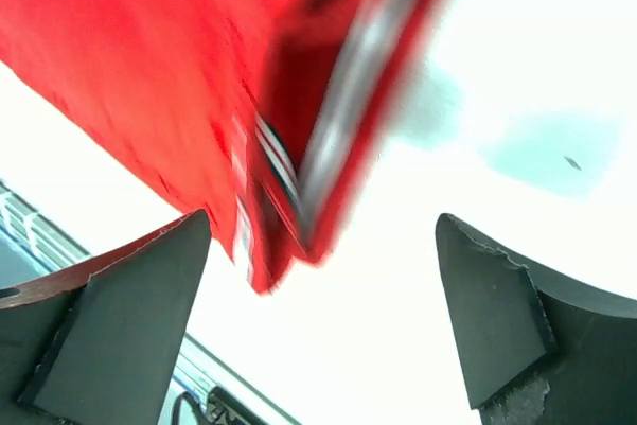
[INFO] the blurred striped hem near (319, 160) offset left or right: 0.3 centimetres left
[INFO] depth at the blurred striped hem near (319, 160): 19.0 centimetres
